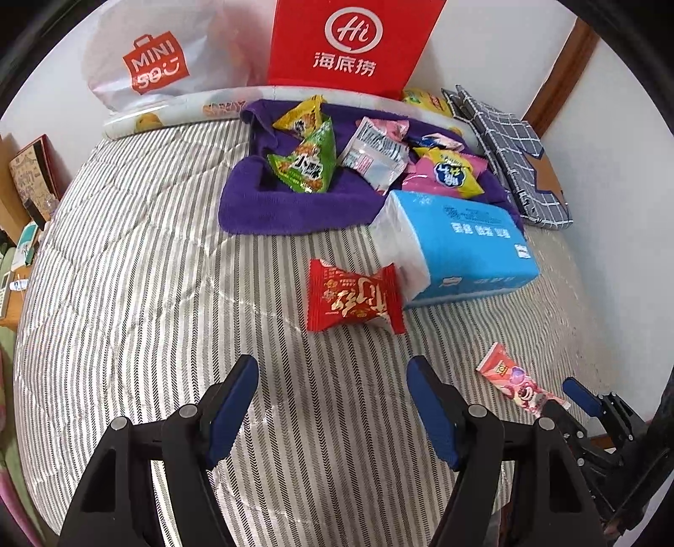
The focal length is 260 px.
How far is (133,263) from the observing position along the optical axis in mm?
174

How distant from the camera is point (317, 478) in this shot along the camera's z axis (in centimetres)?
13.9

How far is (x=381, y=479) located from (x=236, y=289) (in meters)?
0.176

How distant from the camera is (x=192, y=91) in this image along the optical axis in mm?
241

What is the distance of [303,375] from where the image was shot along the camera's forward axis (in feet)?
0.552

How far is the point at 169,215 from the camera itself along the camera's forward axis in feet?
0.671

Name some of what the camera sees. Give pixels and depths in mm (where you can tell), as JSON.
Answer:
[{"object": "blue tissue pack", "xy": [468, 248], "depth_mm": 176}, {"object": "wooden side table", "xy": [14, 306]}, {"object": "purple towel", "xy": [270, 206], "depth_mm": 191}, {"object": "red paper bag", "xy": [350, 42]}, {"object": "white Miniso bag", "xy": [156, 63]}, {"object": "checked grey cloth", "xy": [514, 152], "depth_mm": 379}]

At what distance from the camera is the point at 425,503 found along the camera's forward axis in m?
0.139

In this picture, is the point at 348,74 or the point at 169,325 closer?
the point at 169,325

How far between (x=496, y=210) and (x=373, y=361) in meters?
0.198

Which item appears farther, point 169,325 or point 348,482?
point 169,325

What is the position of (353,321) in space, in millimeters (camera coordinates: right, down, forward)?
(15, 20, 182)

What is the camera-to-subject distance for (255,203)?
187mm

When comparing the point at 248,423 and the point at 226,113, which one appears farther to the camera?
the point at 226,113

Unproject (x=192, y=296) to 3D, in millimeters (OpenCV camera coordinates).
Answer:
(-106, 3, 176)

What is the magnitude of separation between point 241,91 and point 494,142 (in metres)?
0.403

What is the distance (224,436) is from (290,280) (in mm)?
142

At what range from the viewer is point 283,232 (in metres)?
0.213
